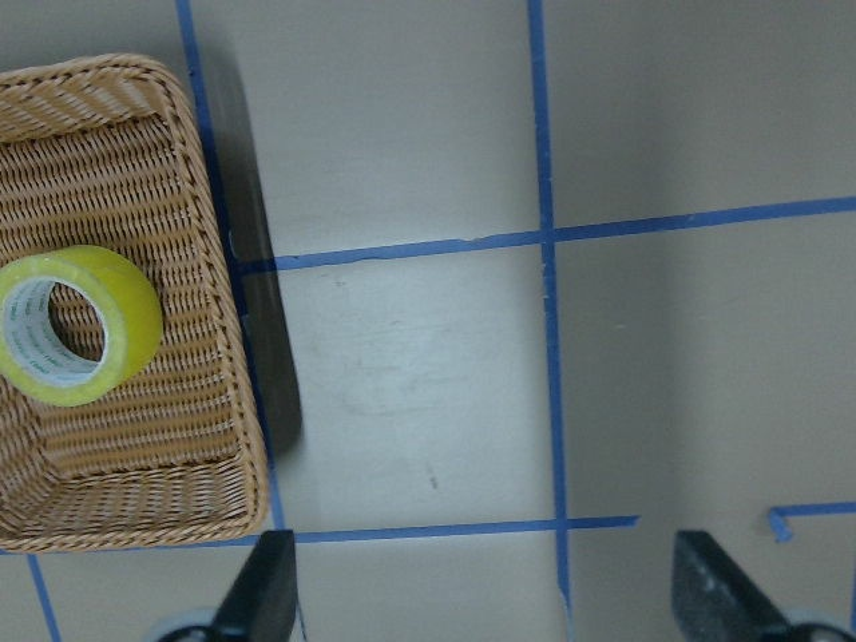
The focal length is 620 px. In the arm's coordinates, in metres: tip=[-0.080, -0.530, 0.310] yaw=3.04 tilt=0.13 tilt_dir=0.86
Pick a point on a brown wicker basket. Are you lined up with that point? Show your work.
Brown wicker basket: at (153, 464)
Where the gripper would land: (482, 306)
Offset right in the image ~ -0.273 m
Offset up in the image ~ -0.130 m
Image right, in the arm's axes = (cos(yaw), sin(yaw)) = (cos(3.04), sin(3.04)) = (-0.995, 0.101)
Image up, in the arm's axes = (-sin(yaw), cos(yaw)) = (-0.101, -0.995)
Move = offset right * image right + offset up * image up = -0.273 * (-0.995, 0.101) + (-0.130) * (-0.101, -0.995) = (0.285, 0.102) m
Goal = tip + move = (-0.080, -0.530) + (0.285, 0.102) = (0.205, -0.428) m
Length of the move = sqrt(0.285**2 + 0.102**2) = 0.303 m
Lined up (within 0.02 m)? 0.303 >= 0.02, so no
